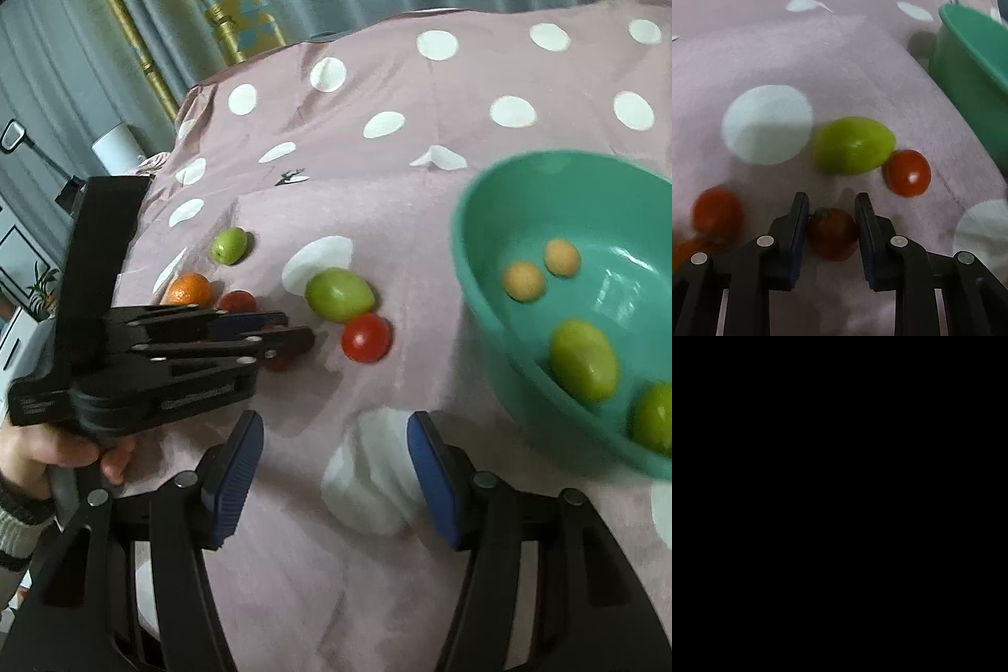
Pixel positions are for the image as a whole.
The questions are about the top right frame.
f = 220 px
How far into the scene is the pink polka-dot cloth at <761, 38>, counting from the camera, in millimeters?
181 mm
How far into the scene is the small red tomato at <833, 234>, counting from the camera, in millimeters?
103 mm
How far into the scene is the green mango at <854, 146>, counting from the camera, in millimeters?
121 mm
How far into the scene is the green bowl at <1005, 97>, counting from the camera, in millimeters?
108 mm
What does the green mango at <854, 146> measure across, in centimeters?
3 cm
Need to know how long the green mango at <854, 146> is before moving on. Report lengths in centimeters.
5 cm
